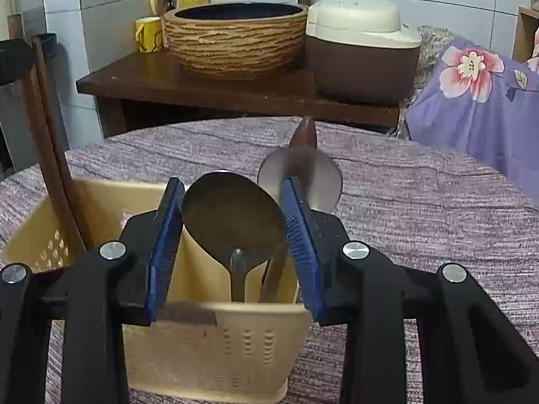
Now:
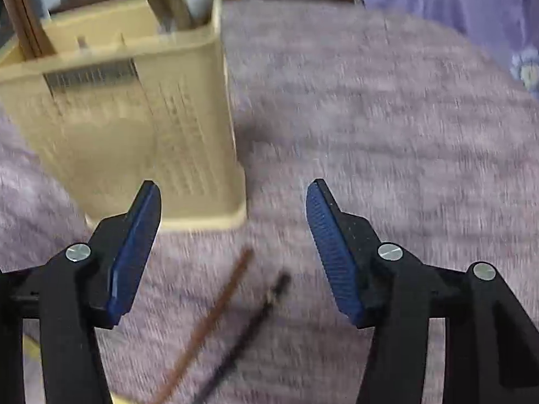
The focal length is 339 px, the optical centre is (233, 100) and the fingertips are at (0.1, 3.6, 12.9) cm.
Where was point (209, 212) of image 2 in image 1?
[247, 392]
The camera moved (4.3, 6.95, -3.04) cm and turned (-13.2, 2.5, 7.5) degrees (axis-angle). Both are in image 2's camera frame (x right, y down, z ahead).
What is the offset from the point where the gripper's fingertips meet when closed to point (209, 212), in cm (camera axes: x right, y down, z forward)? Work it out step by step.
In image 1: (247, 392)
Lens distortion: too large to triangulate
Estimated depth ≈ 23.3 cm
Right of the camera ≈ -1.8 cm
Down from the camera ≈ 8.0 cm
Offset = (right, down, depth) - fingertips = (-1.8, 8.0, 23.3) - (0.1, 3.6, 12.9) = (-1.9, 4.4, 10.4) cm
Is that point where the fingertips would close? no
